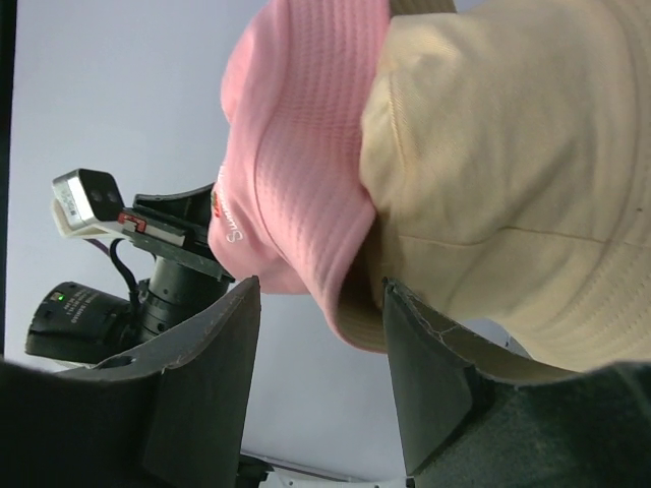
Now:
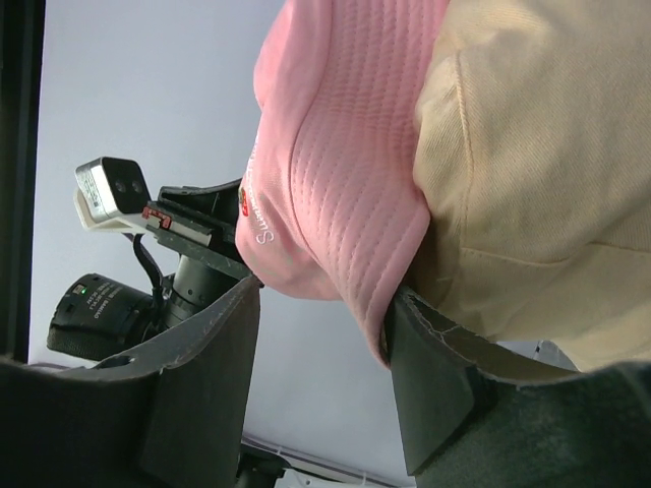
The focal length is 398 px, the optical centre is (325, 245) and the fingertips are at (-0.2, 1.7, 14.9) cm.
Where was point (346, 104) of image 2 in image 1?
[303, 116]
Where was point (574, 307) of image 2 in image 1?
[498, 284]
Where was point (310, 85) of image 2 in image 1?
[271, 99]
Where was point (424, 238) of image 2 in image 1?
[371, 228]
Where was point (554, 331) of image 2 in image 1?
[488, 308]
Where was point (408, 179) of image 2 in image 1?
[357, 180]
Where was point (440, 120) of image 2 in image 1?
[378, 130]
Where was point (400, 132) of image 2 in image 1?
[351, 141]
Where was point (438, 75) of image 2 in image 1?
[377, 92]
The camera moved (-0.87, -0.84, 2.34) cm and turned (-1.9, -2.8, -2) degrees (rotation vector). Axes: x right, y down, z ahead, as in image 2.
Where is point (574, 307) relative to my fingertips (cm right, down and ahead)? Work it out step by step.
In image 1: (498, 284)
Lens distortion: small
Without the rotation = (498, 284) rotated by (1.9, 2.8, 2) degrees = (520, 278)
Disparity in x = 520 - 574 = -54 px
Pixels from centre = 520 - 325 = 195 px
Depth = (focal length × move right - pixels from centre × move ahead) / disparity = (398 × (-0.87) - 195 × 2.34) / (-54) = (-346.26 - 456.3) / (-54) = -802.56 / (-54) = 14.9 cm
Right of the camera = (x - centre x) × depth / focal length = (574 - 325) × 14.9 / 398 = 9.3 cm
Down from the camera = (y - centre y) × depth / focal length = (307 - 245) × 14.9 / 398 = 2.3 cm
Offset = (right, down, depth) - fingertips = (9.3, 2.3, 14.9) - (-0.2, 1.7, 14.9) = (9.5, 0.6, 0.0) cm
Would closing now pinch that exact spot? no
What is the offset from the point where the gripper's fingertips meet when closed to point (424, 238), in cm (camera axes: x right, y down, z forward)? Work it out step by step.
In image 1: (371, 228)
Lens distortion: small
Without the rotation = (371, 228) rotated by (1.9, 2.8, 2) degrees = (392, 217)
Disparity in x = 392 - 424 = -32 px
Pixels from centre = 392 - 325 = 67 px
Depth = (focal length × move right - pixels from centre × move ahead) / disparity = (398 × (-0.87) - 67 × 2.34) / (-32) = (-346.26 - 156.78) / (-32) = -503.04 / (-32) = 15.7 cm
Right of the camera = (x - centre x) × depth / focal length = (424 - 325) × 15.7 / 398 = 3.9 cm
Down from the camera = (y - centre y) × depth / focal length = (238 - 245) × 15.7 / 398 = -0.3 cm
Offset = (right, down, depth) - fingertips = (3.9, -0.3, 15.7) - (-0.2, 1.7, 14.9) = (4.1, -2.0, 0.8) cm
Would closing now pinch that exact spot? no
